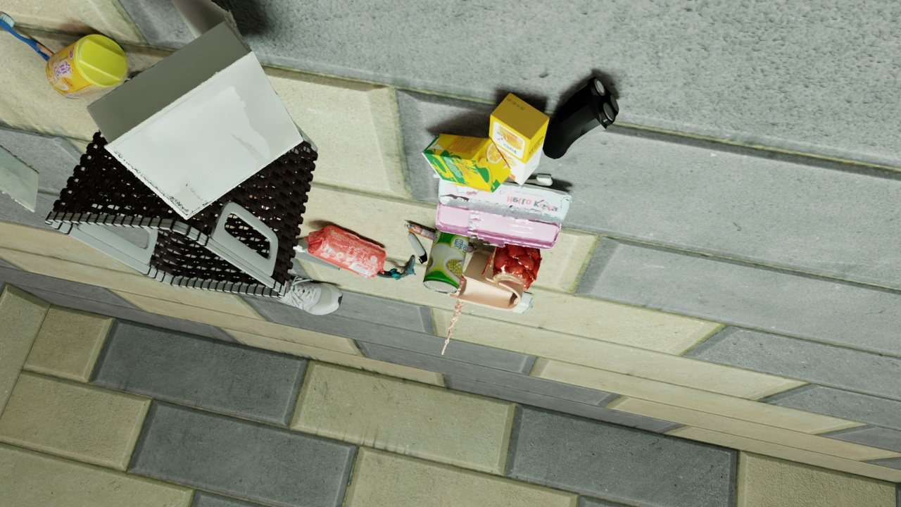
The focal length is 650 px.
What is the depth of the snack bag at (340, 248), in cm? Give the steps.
Endpoints: (305, 237), (383, 270)
True span ≈ 17.6 cm
Span in the image = √((383 - 305)² + (270 - 237)²) = 85 px
Depth = focal length · true span / span in the image = 650 · 17.6 / 85 = 134.6 cm
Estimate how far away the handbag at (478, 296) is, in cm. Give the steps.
Endpoints: (443, 342), (525, 291)
True span ≈ 18.7 cm
Span in the image = √((525 - 443)² + (342 - 291)²) = 97 px
Depth = focal length · true span / span in the image = 650 · 18.7 / 97 = 125.3 cm
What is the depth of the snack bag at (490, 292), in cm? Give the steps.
Endpoints: (447, 293), (527, 310)
True span ≈ 18.6 cm
Span in the image = √((527 - 447)² + (310 - 293)²) = 82 px
Depth = focal length · true span / span in the image = 650 · 18.6 / 82 = 147.4 cm
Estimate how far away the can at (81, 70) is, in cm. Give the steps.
Endpoints: (47, 78), (125, 53)
True span ≈ 11.1 cm
Span in the image = √((125 - 47)² + (78 - 53)²) = 82 px
Depth = focal length · true span / span in the image = 650 · 11.1 / 82 = 88.0 cm
